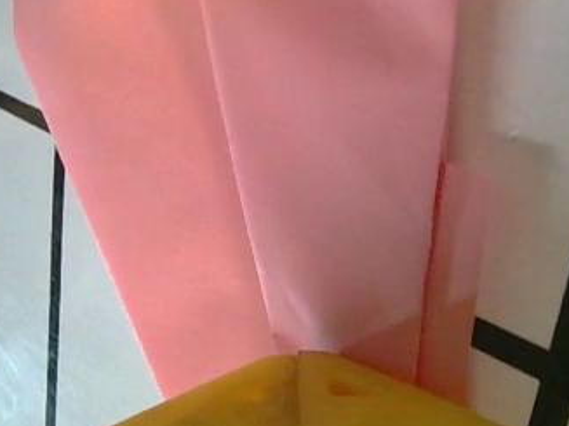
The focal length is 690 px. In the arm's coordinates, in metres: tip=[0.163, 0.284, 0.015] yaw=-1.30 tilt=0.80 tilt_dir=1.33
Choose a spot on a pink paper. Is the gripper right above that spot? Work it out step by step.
Pink paper: pixel (237, 53)
Going straight down, the gripper lands at: (327, 376)
Offset right in the image ≈ -0.006 m
Offset up in the image ≈ 0.045 m
Image right, in the arm's axes = (cos(yaw), sin(yaw)) = (cos(-1.30), sin(-1.30)) = (0.267, -0.964)
Image up, in the arm's axes = (-sin(yaw), cos(yaw)) = (0.964, 0.267)
Move = offset right × image right + offset up × image up = -0.006 × (0.267, -0.964) + 0.045 × (0.964, 0.267) = (0.042, 0.018) m
New position = tip + move = (0.163, 0.284) + (0.042, 0.018) = (0.205, 0.302) m
Distance to move = √(0.042² + 0.018²) = 0.046 m
Lined up (within 0.02 m)? 0.046 ≥ 0.02, so no
